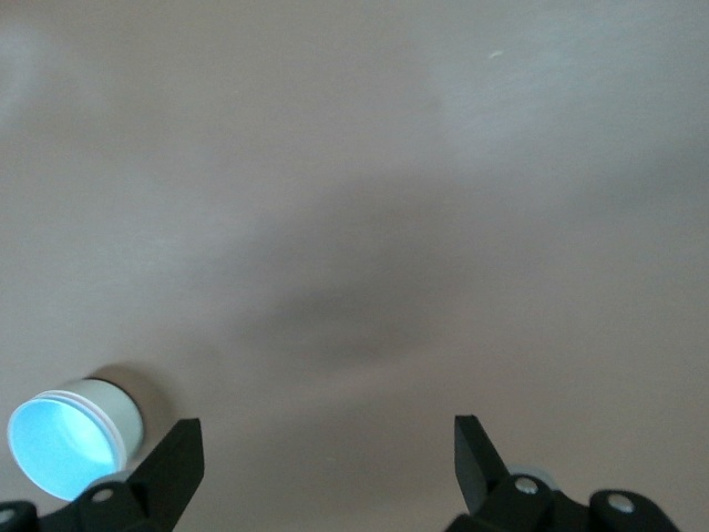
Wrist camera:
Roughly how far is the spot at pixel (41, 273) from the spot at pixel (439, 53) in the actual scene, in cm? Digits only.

44.3

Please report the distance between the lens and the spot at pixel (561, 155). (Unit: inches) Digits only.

12.4

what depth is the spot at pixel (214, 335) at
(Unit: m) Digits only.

0.421

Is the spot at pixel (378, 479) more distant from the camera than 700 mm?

No

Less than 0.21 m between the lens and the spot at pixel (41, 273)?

No

